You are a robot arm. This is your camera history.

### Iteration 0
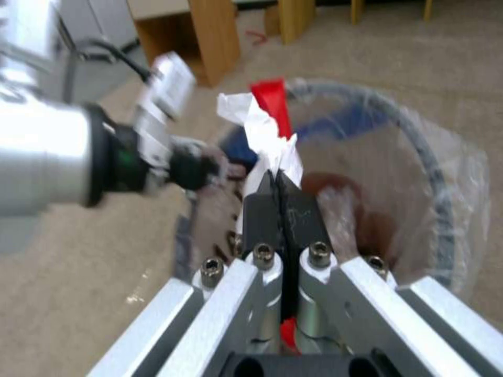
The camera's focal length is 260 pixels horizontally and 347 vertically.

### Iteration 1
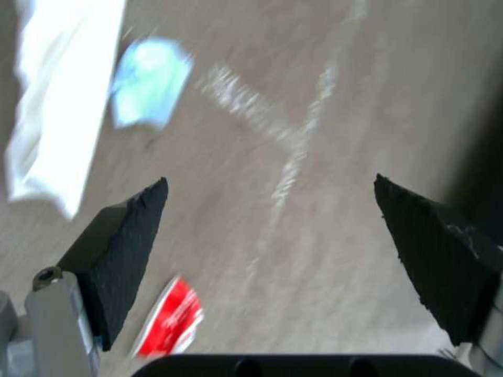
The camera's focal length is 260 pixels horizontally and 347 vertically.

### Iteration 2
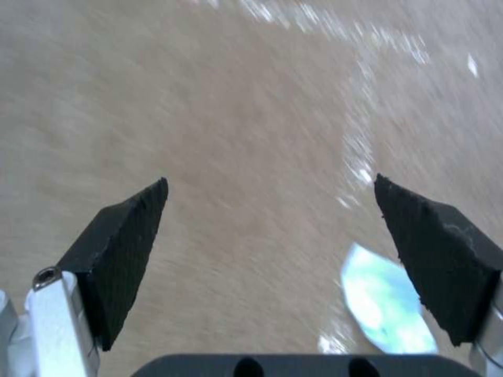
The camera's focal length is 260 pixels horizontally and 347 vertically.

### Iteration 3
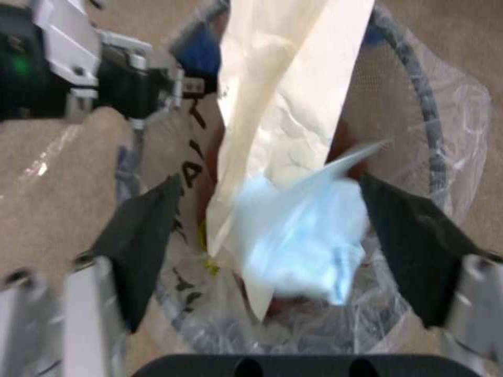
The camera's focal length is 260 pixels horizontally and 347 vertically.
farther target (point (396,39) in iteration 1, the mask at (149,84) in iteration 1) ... point (396,39) in iteration 1
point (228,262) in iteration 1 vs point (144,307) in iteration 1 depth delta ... 96 millimeters
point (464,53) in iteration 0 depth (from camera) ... 959 millimeters
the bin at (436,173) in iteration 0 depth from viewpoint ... 204 millimeters
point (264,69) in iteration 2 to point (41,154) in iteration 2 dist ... 375 millimeters
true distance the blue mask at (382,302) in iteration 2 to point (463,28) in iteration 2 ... 453 millimeters
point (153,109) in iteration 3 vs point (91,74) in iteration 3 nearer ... point (91,74) in iteration 3
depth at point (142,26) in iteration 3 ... 794 millimeters
